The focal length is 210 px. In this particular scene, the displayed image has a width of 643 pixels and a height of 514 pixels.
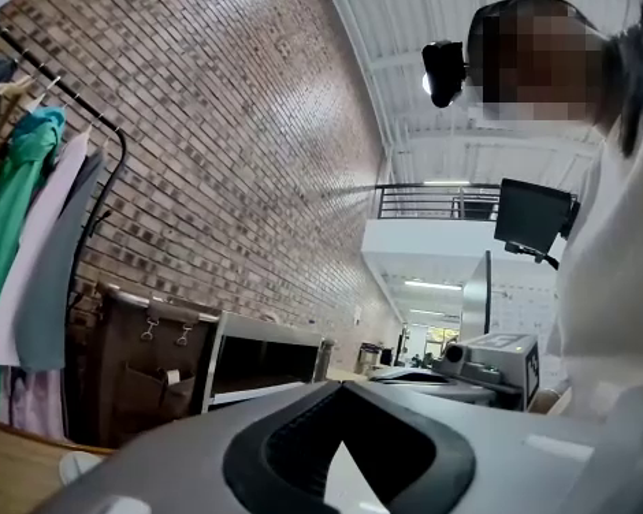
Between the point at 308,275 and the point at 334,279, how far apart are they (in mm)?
536

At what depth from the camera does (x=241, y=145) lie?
1.183 meters

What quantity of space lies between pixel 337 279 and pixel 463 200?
7.546 feet

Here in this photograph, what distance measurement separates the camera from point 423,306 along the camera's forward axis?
467.4 cm

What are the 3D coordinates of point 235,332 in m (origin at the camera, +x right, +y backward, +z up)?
(-0.297, -0.658, -0.256)

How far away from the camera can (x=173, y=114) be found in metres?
0.800

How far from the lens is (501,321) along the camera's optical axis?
5.080 ft

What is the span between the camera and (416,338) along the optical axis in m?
4.848

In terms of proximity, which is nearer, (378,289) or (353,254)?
(353,254)

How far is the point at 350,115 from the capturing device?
2454 mm

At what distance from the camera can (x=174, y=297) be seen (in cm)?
88.9

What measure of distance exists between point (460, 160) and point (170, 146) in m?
4.754

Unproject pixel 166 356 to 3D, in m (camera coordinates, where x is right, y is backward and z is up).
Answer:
(-0.437, -0.464, -0.263)

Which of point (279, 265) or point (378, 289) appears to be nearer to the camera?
point (279, 265)

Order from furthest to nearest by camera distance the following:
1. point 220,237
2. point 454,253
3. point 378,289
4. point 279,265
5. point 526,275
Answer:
1. point 378,289
2. point 454,253
3. point 526,275
4. point 279,265
5. point 220,237

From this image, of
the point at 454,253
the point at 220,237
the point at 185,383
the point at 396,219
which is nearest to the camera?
the point at 185,383

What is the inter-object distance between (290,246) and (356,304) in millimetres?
1778

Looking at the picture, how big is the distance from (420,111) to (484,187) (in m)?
1.757

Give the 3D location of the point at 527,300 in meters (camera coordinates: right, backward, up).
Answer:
(2.084, -1.513, -0.384)

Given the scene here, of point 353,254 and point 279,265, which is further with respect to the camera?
point 353,254

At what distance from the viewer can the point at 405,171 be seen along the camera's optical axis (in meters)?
4.331

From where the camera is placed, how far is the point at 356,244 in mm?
2876

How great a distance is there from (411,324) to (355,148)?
442.8 centimetres
